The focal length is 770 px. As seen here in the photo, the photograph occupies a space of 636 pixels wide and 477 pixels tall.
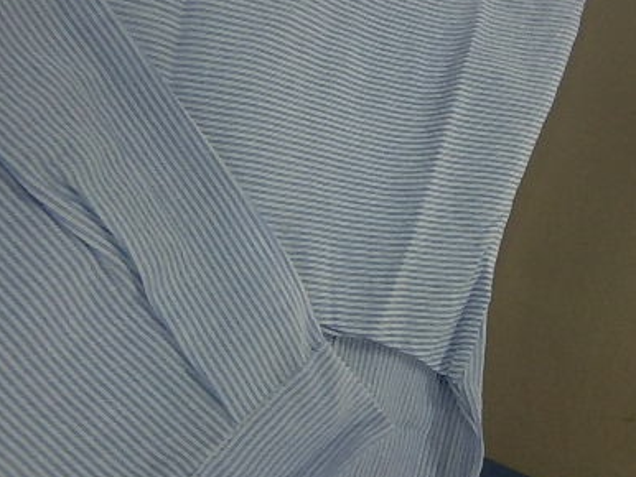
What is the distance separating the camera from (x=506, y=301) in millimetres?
351

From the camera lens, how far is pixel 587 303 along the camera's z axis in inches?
15.09

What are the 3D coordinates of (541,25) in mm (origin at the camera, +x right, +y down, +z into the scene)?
(104, -99, 351)

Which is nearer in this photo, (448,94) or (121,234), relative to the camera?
(121,234)

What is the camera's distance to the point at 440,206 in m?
0.318

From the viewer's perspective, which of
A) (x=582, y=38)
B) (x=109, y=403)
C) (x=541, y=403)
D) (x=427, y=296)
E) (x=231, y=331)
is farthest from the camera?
(x=582, y=38)

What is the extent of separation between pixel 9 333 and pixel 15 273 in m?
0.017

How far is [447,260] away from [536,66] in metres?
0.103

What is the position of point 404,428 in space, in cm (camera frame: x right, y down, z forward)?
(3.4, 7.6, 31.2)

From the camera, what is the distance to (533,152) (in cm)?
36.8

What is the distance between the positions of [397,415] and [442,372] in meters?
0.026

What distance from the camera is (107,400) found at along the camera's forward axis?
239 millimetres

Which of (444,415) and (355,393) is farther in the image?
(444,415)

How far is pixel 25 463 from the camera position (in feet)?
0.732

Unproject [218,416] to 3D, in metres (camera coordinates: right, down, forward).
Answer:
(-0.033, 0.059, 0.257)

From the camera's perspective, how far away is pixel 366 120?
0.304 meters

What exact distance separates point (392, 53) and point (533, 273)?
0.414 ft

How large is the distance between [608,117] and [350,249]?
190 millimetres

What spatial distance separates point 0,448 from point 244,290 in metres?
0.089

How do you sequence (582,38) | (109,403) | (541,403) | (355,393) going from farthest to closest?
(582,38)
(541,403)
(355,393)
(109,403)

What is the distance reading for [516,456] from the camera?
1.144ft

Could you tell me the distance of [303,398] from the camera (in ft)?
0.898

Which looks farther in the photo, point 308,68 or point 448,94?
point 448,94
